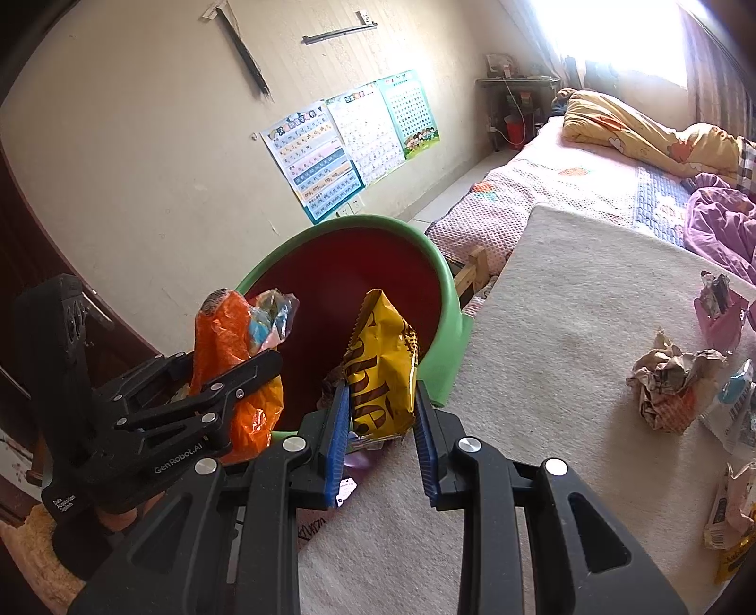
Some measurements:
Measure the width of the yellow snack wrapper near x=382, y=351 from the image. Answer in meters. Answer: Something like 0.030 meters.
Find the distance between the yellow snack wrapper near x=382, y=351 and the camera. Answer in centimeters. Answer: It's about 11.5 centimeters away.
